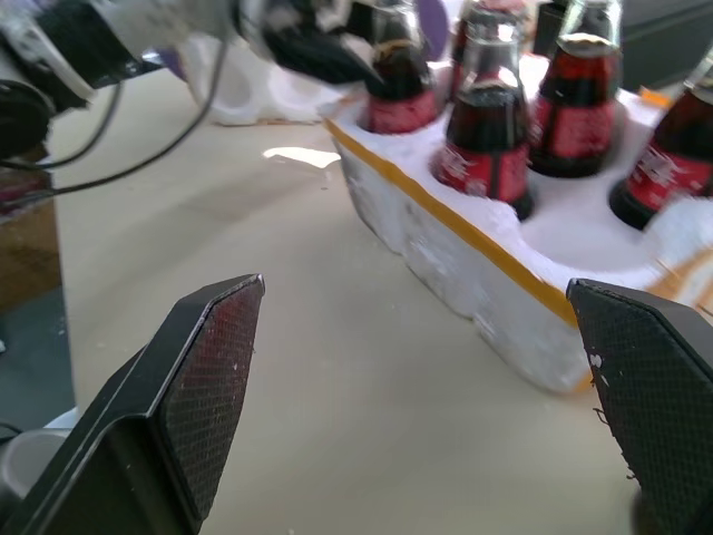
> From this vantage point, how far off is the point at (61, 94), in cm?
I'd estimate 30.1cm.
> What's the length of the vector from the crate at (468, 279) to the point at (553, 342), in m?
About 0.062m, straight-line.
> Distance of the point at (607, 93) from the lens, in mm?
Looks like 261mm.
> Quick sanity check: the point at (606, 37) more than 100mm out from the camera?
yes
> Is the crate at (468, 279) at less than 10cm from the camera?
no
